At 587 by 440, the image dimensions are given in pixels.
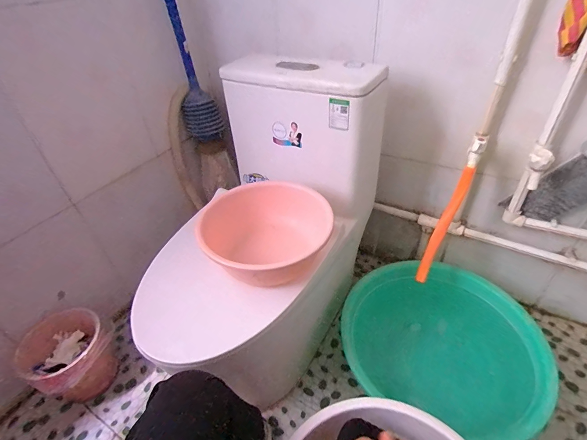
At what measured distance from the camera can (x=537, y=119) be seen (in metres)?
0.763

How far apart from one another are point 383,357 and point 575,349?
1.950 feet

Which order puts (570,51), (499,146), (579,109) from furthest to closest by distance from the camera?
(499,146) → (579,109) → (570,51)

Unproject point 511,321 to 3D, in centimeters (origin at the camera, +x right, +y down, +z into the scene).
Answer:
(55.0, 25.8, 80.5)

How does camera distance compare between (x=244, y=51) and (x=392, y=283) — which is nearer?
(x=392, y=283)

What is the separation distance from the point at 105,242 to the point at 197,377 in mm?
791

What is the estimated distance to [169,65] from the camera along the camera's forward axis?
129.0 cm

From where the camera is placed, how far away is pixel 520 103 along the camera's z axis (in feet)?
2.459

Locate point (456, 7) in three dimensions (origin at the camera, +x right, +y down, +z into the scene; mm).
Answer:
(379, -495, 742)

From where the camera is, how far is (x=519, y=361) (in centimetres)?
74.7

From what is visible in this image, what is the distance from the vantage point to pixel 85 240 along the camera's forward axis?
40.09 inches

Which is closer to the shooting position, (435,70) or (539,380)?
(539,380)

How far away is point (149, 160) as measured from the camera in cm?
113.4

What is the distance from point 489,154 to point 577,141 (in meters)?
0.174

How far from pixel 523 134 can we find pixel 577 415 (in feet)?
2.362

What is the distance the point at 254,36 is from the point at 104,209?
737 mm

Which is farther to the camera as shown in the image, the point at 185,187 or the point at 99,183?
the point at 185,187

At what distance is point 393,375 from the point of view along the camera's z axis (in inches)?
30.95

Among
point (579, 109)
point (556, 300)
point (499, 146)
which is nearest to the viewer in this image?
point (579, 109)

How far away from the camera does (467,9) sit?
0.739 meters

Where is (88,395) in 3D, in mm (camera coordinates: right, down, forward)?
(-603, 518, 936)

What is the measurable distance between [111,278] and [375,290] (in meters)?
0.920

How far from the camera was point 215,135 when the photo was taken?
1.159 meters
